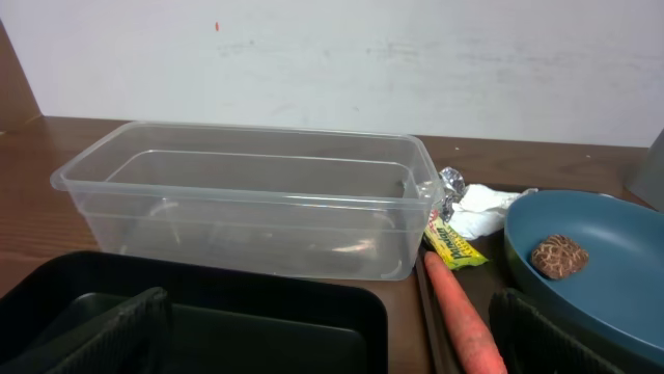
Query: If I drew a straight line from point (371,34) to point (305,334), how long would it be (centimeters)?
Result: about 45.2 cm
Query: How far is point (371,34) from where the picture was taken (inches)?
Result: about 20.9 in
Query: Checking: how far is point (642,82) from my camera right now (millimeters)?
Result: about 556 mm
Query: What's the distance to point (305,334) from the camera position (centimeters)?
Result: about 26.6 cm
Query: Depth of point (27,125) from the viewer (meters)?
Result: about 0.586 m
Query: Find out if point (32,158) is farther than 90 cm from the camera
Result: nope
